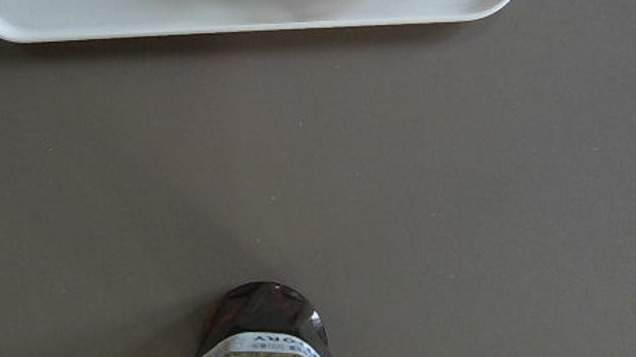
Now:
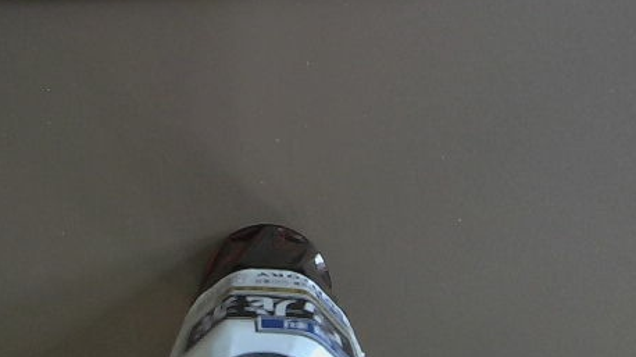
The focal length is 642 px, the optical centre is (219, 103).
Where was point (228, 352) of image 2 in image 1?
out of view
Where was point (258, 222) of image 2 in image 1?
[256, 280]
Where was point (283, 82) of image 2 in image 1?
[279, 142]
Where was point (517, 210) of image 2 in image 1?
[507, 266]
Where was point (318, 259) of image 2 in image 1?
[314, 315]
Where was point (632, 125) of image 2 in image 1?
[616, 182]
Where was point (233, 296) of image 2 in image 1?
out of view
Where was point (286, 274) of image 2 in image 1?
[282, 337]
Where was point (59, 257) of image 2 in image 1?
[60, 315]
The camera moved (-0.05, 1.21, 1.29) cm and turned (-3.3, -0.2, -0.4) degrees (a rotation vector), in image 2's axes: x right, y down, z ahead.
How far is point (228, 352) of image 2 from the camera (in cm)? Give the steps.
Same point in image 1: out of view, so can't triangulate
Depth by eye ≈ 17.2 cm
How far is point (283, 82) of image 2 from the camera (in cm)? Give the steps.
Same point in image 1: (279, 142)
Lens distortion: small
With the camera's turn undone = (279, 142) rotated by (3.3, 0.2, 0.4) degrees = (281, 105)
Parallax in y = 105 - 82 = 23 px
Pixels from centre = 105 - 103 = 2 px
Depth = (focal length × move down - pixels from centre × move ahead) / parallax = (642 × 1.21 - 2 × 1.29) / 23 = (776.82 - 2.58) / 23 = 774.24 / 23 = 33.7 cm
